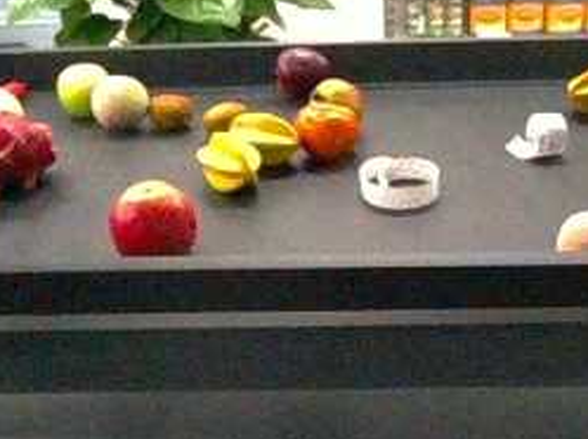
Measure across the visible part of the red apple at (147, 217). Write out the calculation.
True size ≈ 9.4 cm
Edges: (109, 219), (194, 215)
Apparent size = √((194 - 109)² + (219 - 215)²) = 85 px
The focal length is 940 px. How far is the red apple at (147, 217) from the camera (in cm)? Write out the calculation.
Distance = focal length · true size / apparent size = 940 · 9.4 / 85 = 104.0 cm
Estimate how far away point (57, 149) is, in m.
1.38
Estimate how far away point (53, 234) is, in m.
1.14
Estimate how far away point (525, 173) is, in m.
1.24
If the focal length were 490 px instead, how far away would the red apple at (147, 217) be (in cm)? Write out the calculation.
Distance = focal length · true size / apparent size = 490 · 9.4 / 85 = 54.2 cm
